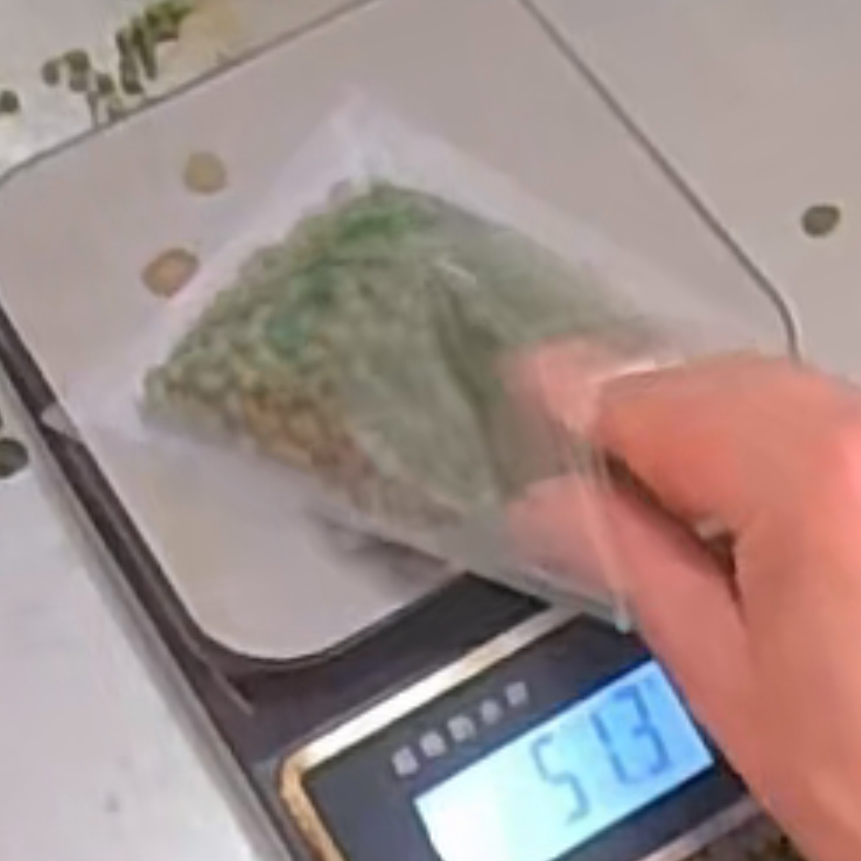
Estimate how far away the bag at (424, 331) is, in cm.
43.1
